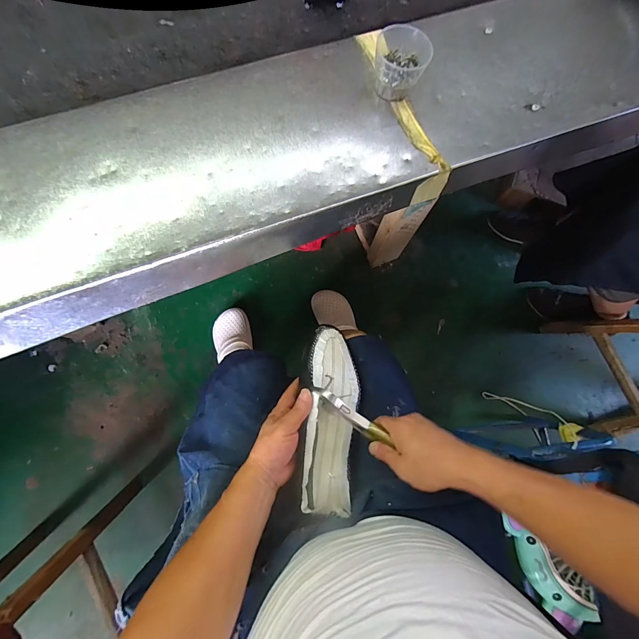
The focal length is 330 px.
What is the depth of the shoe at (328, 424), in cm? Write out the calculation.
Edge pixels: (335, 328), (327, 515)
Physical size parallel to the image plane ≈ 26.2 cm
Size in pixels = √((335 - 327)² + (515 - 328)²) = 187 px
Distance = focal length × physical size / size in pixels = 330 × 26.2 / 187 = 46.2 cm
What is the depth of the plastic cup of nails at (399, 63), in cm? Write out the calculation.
Edge pixels: (400, 24), (400, 100)
Physical size parallel to the image plane ≈ 9.2 cm
Size in pixels = 100 - 24 = 76 px
Distance = focal length × physical size / size in pixels = 330 × 9.2 / 76 = 39.9 cm
